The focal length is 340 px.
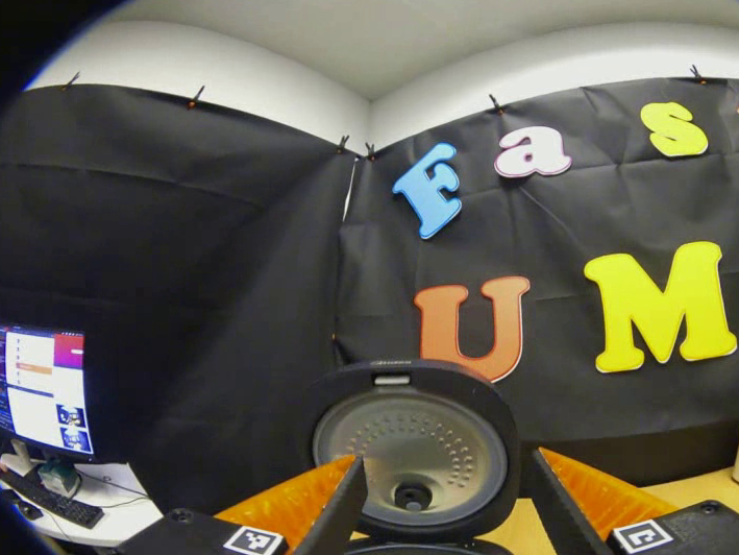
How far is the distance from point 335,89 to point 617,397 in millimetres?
2290

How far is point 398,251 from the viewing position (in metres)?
1.038

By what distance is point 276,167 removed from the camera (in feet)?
3.375

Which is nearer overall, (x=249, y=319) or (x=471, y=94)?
(x=249, y=319)

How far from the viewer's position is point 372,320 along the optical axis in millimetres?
972

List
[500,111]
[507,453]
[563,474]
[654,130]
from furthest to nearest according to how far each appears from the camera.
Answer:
[500,111]
[654,130]
[507,453]
[563,474]

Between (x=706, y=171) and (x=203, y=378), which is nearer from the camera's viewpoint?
(x=706, y=171)

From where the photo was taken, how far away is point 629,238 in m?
0.556

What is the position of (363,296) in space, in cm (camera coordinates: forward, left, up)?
(102.6, 2.0, -6.7)

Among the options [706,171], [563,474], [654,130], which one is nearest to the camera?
[563,474]

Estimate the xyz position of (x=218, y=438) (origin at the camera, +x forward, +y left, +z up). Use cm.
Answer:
(72.8, 43.8, -45.7)

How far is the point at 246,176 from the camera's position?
94.6 cm

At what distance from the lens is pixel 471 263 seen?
84.9cm

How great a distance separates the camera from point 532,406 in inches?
23.94

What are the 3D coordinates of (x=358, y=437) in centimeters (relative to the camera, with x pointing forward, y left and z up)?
(28.9, 1.9, -17.4)

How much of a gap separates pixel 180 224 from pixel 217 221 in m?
0.114

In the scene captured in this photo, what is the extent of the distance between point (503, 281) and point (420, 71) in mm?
1859

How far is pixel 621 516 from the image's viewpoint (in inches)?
2.01

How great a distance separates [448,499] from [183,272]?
2.713 ft

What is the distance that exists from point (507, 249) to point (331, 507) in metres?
0.808

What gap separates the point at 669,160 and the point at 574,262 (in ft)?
1.359

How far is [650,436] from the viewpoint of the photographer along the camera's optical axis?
415mm
